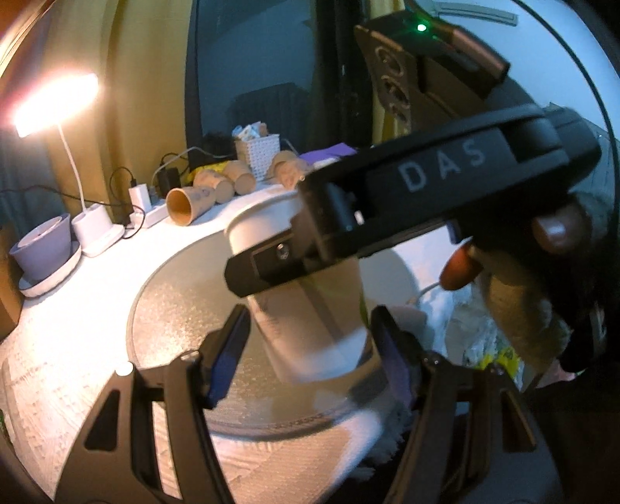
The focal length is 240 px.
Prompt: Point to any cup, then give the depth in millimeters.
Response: (310,310), 103 mm

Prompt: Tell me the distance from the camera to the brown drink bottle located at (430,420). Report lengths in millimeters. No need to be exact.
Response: brown drink bottle not visible

